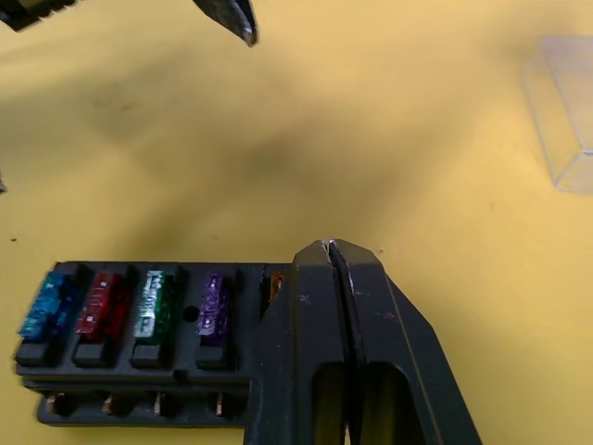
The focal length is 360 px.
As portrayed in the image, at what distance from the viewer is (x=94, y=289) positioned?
0.104 metres

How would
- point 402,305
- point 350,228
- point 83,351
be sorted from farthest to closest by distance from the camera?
point 350,228 → point 83,351 → point 402,305

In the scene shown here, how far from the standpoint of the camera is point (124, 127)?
0.623 feet

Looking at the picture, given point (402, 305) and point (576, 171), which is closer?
point (402, 305)

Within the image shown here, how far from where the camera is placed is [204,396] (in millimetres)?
103

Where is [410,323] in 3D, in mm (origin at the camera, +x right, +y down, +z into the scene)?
(20, 18, 65)

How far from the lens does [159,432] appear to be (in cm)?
11.2

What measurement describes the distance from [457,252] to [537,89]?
0.117 m

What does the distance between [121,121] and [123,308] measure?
0.123 meters

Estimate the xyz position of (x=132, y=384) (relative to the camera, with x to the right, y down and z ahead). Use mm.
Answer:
(-44, 44, 99)

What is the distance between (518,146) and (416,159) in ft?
0.162

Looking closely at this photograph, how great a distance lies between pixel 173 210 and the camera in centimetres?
15.6

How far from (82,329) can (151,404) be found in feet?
0.098

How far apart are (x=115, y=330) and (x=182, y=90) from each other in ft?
0.487

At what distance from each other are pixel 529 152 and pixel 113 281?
17.9cm

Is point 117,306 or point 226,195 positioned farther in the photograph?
point 226,195

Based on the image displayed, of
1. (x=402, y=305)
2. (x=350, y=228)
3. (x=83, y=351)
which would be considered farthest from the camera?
(x=350, y=228)

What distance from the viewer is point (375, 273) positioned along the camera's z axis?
0.075m

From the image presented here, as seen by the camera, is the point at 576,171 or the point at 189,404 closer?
the point at 189,404

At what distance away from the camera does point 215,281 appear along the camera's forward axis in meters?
0.103

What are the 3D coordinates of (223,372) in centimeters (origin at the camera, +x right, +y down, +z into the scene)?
(-1.9, 3.9, 9.5)

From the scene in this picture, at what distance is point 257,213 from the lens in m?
0.153

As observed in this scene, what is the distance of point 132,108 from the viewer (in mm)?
199
